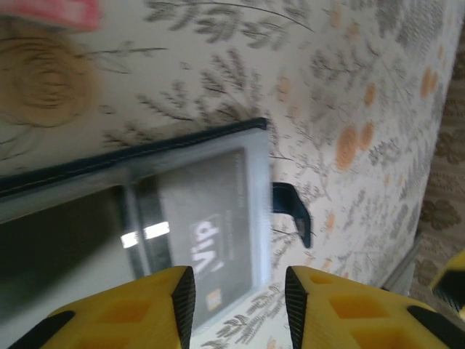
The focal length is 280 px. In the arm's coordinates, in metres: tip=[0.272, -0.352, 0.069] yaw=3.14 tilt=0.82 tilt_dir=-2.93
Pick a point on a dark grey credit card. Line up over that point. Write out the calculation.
Dark grey credit card: pixel (199, 196)
Spot straight below the gripper: (173, 238)
Offset right in the picture ≈ 0.015 m
Offset up in the picture ≈ 0.016 m
Picture right, in the arm's axes = (cos(yaw), sin(yaw)) = (cos(3.14), sin(3.14)) = (-1.000, 0.002)
Picture up, in the arm's axes = (-sin(yaw), cos(yaw)) = (-0.002, -1.000)
Move = offset right × picture right + offset up × picture up = 0.015 × (-1.000, 0.002) + 0.016 × (-0.002, -1.000) = (-0.015, -0.016) m
New position = tip + move = (0.272, -0.352) + (-0.015, -0.016) = (0.257, -0.368) m
Distance to move = √((-0.015)² + (-0.016)²) = 0.022 m
Lined up before moving (within 0.02 m)? 0.022 ≥ 0.02, so no
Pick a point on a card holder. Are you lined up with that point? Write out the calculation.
Card holder: pixel (96, 223)
Spot straight below the gripper: (173, 238)
Offset right in the picture ≈ -0.029 m
Offset up in the picture ≈ 0.018 m
Picture right, in the arm's axes = (cos(yaw), sin(yaw)) = (cos(3.14), sin(3.14)) = (-1.000, 0.002)
Picture up, in the arm's axes = (-sin(yaw), cos(yaw)) = (-0.002, -1.000)
Move = offset right × picture right + offset up × picture up = -0.029 × (-1.000, 0.002) + 0.018 × (-0.002, -1.000) = (0.029, -0.018) m
New position = tip + move = (0.272, -0.352) + (0.029, -0.018) = (0.301, -0.370) m
Distance to move = √(0.029² + (-0.018)²) = 0.034 m
Lined up (within 0.02 m)? 0.034 ≥ 0.02, so no
